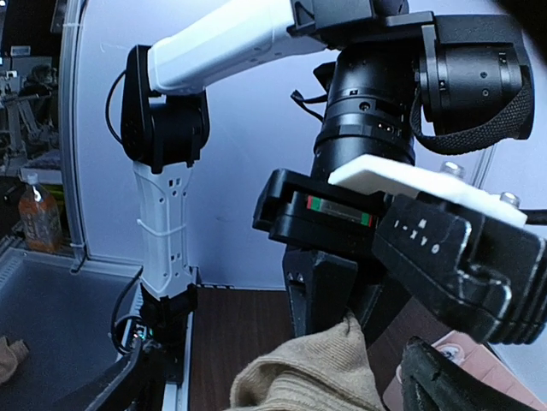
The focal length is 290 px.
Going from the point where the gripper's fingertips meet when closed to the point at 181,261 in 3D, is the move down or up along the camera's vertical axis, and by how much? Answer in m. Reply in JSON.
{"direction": "down", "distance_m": 0.025}

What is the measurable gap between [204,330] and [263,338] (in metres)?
0.115

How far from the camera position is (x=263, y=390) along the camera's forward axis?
0.295ft

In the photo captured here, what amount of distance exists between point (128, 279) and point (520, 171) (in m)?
0.989

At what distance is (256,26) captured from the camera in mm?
179

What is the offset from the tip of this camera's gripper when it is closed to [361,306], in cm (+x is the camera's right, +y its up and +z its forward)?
(3.7, 0.8, 3.0)

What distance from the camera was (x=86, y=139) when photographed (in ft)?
1.617

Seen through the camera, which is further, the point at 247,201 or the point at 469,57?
the point at 247,201

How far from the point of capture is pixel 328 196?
11.9 cm

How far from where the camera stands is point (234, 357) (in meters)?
0.469

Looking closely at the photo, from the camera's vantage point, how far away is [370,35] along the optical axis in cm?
13.9

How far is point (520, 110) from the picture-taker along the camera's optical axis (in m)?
0.100

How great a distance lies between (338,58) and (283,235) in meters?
0.126

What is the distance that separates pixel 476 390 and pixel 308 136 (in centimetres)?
56.1

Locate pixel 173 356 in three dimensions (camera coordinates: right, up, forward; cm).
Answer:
(-18.0, -26.5, 43.4)

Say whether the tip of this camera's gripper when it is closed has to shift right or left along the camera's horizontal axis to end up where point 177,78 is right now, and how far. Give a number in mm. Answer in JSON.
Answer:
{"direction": "left", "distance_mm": 96}

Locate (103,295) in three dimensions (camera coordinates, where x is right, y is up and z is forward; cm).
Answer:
(-36.6, -19.4, 51.5)

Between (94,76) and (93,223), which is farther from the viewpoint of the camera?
(93,223)

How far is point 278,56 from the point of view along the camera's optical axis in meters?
0.210

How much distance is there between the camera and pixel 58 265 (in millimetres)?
546

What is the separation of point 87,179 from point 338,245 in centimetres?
60.0

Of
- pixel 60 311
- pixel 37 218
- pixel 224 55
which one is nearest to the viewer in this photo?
pixel 224 55

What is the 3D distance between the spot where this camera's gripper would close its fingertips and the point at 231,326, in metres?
0.491

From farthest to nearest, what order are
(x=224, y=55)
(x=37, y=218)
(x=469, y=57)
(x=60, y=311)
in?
1. (x=37, y=218)
2. (x=60, y=311)
3. (x=224, y=55)
4. (x=469, y=57)

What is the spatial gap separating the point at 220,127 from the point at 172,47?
1.020ft

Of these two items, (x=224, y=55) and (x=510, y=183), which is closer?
(x=224, y=55)

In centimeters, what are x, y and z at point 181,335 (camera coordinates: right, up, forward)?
(-16.9, -23.1, 45.5)
